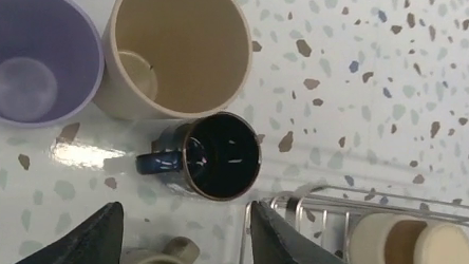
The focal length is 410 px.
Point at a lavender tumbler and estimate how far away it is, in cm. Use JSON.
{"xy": [24, 55], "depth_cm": 30.7}
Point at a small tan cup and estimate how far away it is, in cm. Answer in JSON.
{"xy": [176, 37], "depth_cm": 29.5}
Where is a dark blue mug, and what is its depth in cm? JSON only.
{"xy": [207, 157], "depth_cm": 32.5}
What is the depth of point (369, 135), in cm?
46.3
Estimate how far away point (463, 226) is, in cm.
52.7
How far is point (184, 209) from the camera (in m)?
0.361
